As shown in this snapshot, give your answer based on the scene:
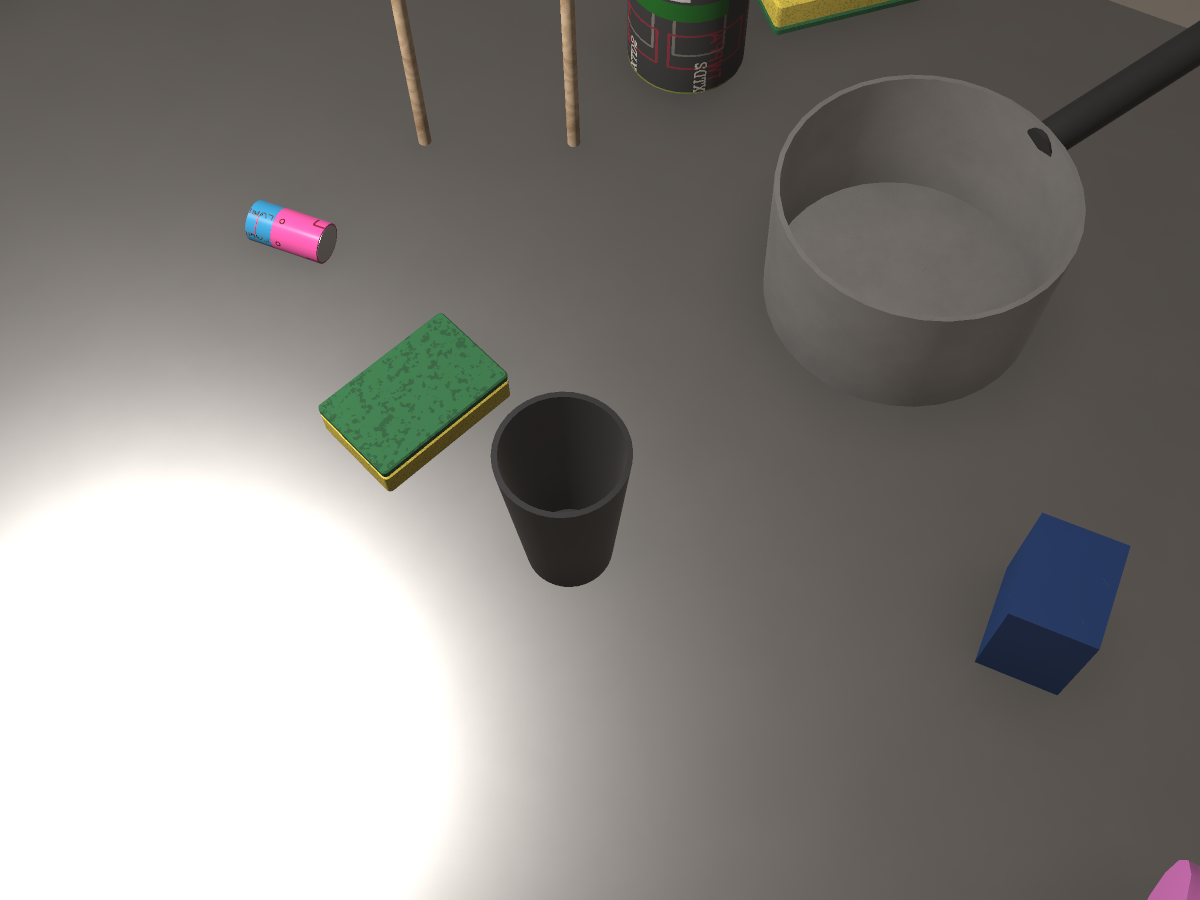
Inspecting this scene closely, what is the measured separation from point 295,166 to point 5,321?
0.203m

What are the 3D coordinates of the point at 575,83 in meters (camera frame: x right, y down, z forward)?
(-0.015, -0.226, 0.844)

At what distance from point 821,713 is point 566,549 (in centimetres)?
16.1

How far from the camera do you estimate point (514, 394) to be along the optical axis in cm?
81.0

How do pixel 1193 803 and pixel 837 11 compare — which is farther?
pixel 837 11

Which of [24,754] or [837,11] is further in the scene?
[837,11]

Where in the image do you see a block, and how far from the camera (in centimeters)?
(1053, 604), 66.8 centimeters

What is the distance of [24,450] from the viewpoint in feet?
2.614

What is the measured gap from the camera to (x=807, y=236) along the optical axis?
2.804 feet

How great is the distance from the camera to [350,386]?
0.784m

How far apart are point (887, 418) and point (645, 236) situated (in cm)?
19.1

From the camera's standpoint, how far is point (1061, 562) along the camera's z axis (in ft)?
2.223

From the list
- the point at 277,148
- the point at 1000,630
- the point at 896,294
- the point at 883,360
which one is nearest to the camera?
the point at 1000,630

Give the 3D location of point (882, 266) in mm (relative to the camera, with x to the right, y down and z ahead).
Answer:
(174, -113, 843)

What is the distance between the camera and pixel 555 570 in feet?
2.386

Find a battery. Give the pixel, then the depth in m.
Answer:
(291,231), 0.837 m

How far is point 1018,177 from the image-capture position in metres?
0.815

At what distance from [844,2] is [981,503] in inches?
14.61

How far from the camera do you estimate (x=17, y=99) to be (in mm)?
921
